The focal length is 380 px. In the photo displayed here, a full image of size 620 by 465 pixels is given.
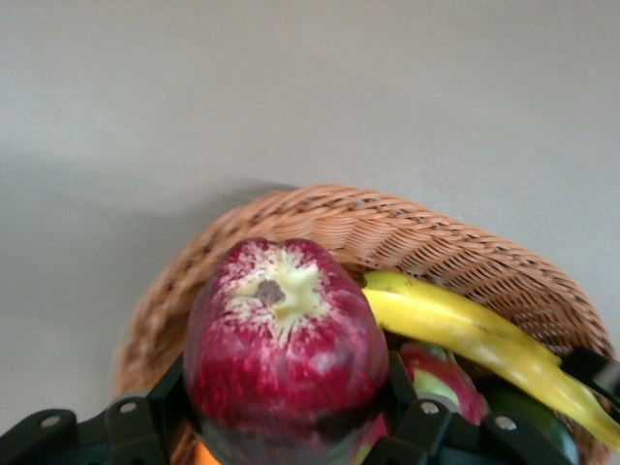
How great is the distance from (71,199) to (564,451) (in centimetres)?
33.0

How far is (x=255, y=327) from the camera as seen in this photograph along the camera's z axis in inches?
3.82

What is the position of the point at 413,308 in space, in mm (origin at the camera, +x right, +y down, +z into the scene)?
(57, 41, 214)

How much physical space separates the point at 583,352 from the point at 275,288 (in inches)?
8.16

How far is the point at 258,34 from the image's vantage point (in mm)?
245

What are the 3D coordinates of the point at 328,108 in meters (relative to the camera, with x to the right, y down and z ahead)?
(0.011, -0.089, 0.260)

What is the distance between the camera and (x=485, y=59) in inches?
11.04

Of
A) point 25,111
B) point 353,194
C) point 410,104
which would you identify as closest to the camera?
point 353,194

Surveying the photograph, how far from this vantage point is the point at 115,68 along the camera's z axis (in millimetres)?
230

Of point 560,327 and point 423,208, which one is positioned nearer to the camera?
point 423,208

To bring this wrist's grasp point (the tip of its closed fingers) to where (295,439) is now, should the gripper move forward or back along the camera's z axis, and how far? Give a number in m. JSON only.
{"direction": "back", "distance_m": 0.066}

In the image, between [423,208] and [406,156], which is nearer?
[423,208]

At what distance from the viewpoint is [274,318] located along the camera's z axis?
99 millimetres

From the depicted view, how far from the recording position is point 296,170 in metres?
0.260

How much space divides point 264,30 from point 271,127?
0.063m

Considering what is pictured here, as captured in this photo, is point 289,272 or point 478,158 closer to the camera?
point 289,272

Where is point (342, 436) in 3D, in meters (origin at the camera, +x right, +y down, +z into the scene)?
(0.008, 0.056, 0.104)

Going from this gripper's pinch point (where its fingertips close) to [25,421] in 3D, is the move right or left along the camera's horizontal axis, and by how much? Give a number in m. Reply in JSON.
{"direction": "left", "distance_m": 0.069}

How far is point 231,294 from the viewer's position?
10.3 cm

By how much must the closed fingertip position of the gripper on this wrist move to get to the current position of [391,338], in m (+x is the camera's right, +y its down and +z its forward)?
(0.060, 0.003, 0.074)

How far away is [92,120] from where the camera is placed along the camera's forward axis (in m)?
0.230

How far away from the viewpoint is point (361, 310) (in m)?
0.109

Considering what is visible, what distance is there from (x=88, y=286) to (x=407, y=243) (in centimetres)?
20.3

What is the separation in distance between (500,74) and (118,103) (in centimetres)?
27.2

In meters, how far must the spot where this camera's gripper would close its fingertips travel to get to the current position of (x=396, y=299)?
0.079

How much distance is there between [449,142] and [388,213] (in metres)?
0.113

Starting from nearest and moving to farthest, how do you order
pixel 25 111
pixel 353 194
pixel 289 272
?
pixel 289 272
pixel 353 194
pixel 25 111
